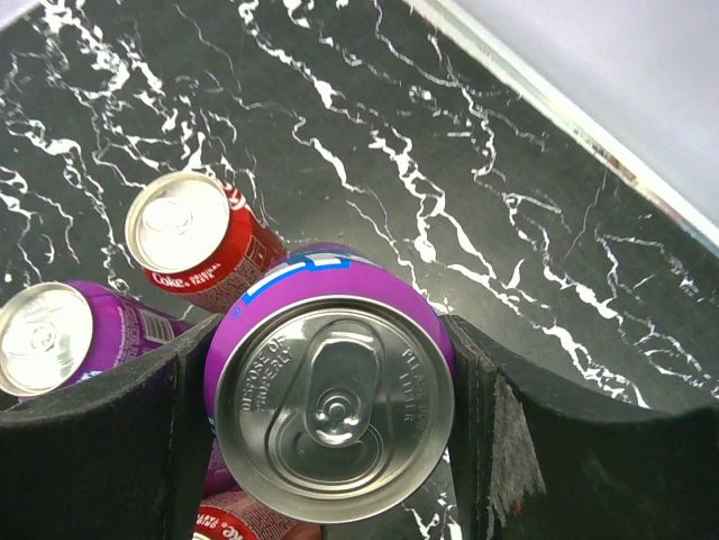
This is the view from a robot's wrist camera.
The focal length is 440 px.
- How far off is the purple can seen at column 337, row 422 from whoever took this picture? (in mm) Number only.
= 99
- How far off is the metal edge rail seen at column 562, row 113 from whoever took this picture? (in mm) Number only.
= 340
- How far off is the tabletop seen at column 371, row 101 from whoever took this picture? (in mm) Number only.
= 358
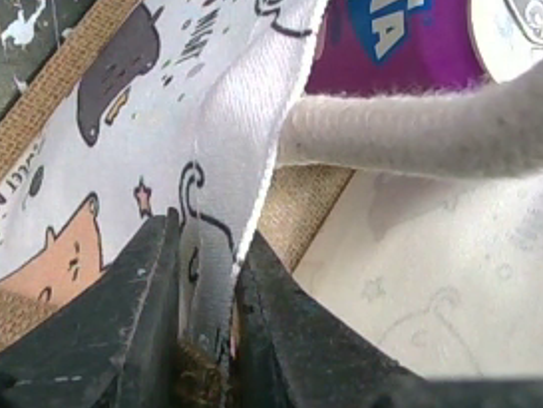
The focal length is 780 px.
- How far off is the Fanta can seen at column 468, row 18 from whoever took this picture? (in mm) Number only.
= 217
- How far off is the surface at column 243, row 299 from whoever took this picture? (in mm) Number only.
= 114
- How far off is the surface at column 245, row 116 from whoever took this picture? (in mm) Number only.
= 132
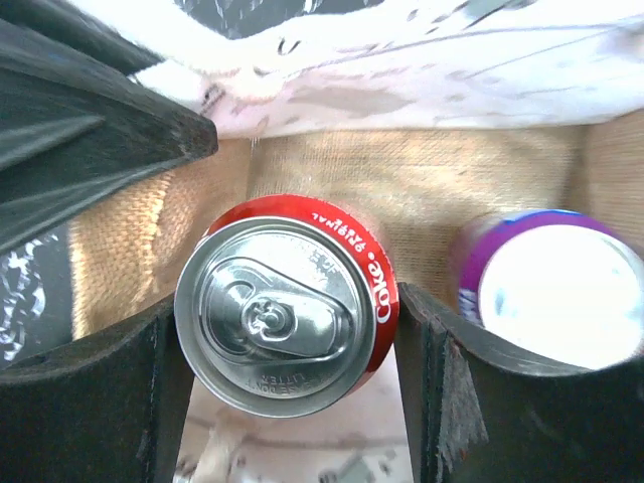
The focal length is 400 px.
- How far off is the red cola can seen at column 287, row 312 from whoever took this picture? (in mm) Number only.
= 102
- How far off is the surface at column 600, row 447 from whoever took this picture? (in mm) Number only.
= 49
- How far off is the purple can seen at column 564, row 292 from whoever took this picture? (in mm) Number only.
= 140
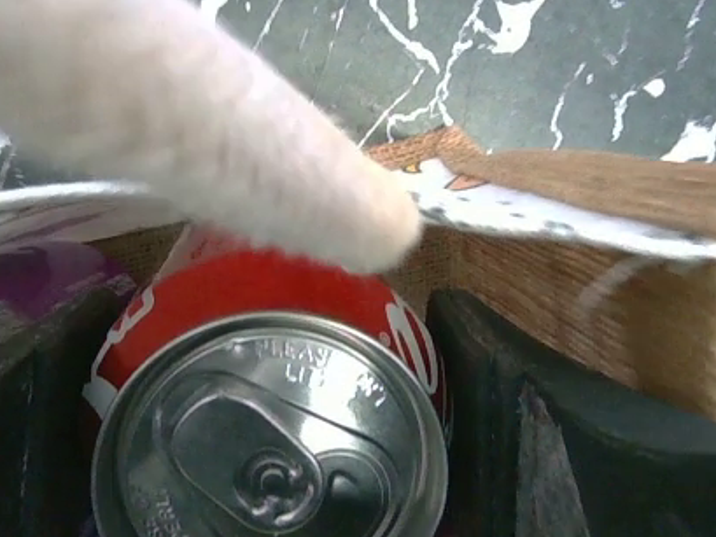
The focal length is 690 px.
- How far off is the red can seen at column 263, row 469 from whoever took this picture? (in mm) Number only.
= 104
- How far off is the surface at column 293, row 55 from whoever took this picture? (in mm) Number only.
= 225
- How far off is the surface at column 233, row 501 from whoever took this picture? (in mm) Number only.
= 105
